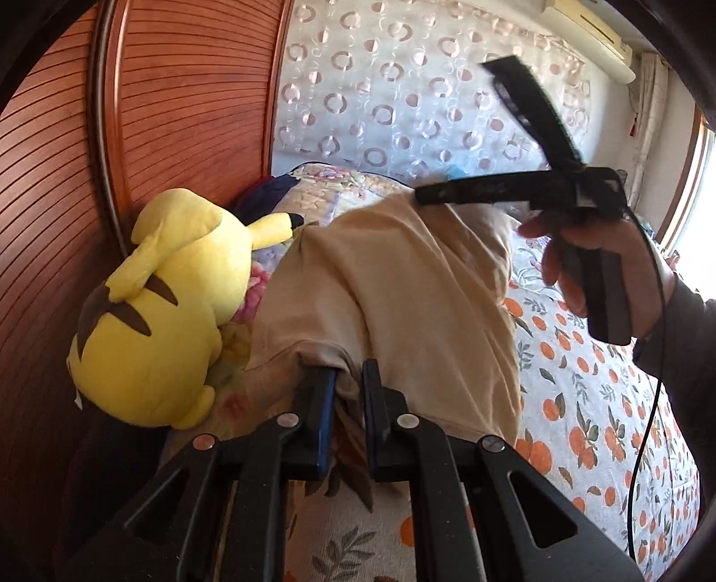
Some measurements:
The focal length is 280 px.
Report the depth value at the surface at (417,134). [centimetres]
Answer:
154.0 cm
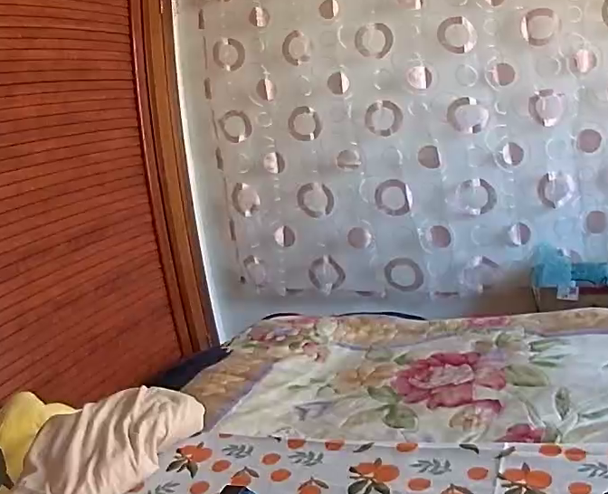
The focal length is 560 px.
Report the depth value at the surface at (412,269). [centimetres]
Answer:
218.0 cm
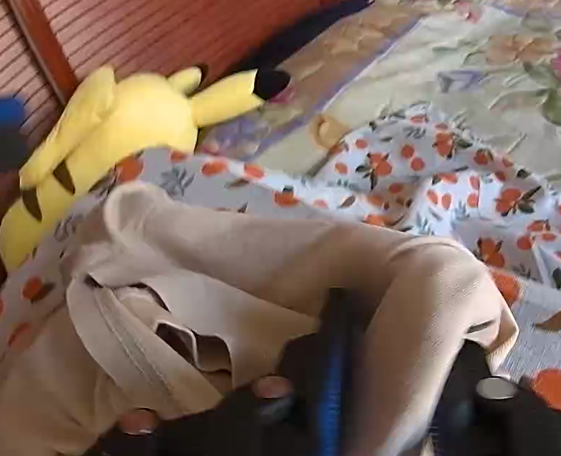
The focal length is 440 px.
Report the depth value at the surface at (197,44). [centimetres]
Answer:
81.9 cm
